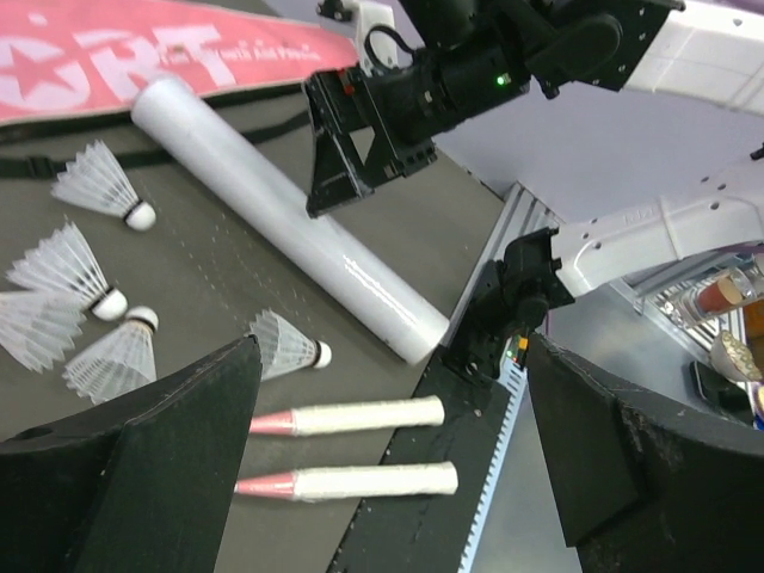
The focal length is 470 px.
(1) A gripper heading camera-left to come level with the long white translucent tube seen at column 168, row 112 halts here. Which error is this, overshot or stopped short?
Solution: Stopped short.
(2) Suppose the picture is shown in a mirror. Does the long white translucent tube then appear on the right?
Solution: Yes.
